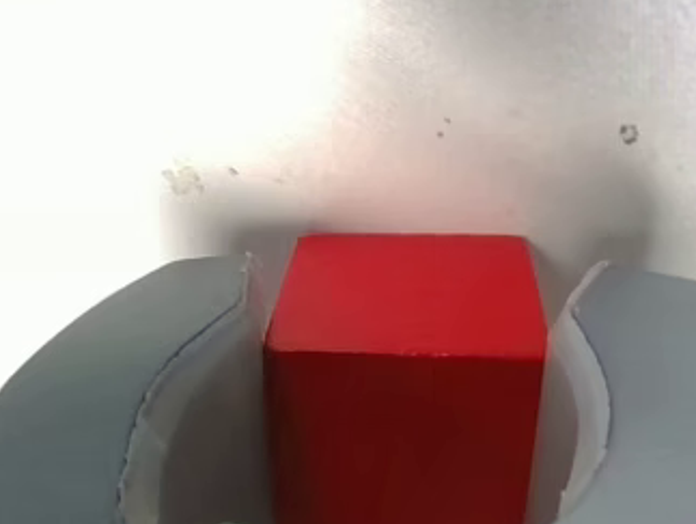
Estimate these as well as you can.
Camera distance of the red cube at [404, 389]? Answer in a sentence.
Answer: Seen from the camera, the red cube at [404, 389] lies at a depth of 4 in.
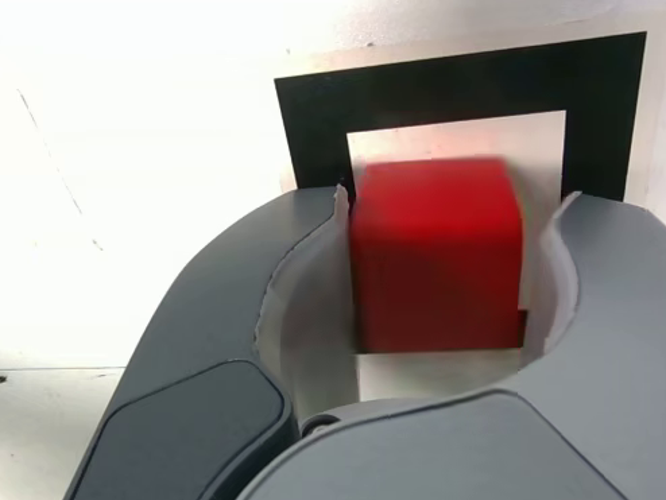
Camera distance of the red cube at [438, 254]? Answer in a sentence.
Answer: Seen from the camera, the red cube at [438, 254] lies at a depth of 5 in.
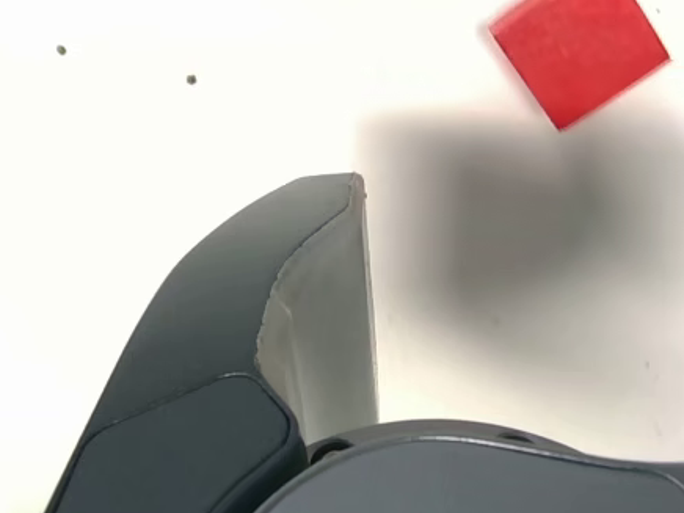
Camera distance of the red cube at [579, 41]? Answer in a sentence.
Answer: Seen from the camera, the red cube at [579, 41] lies at a depth of 7 in.
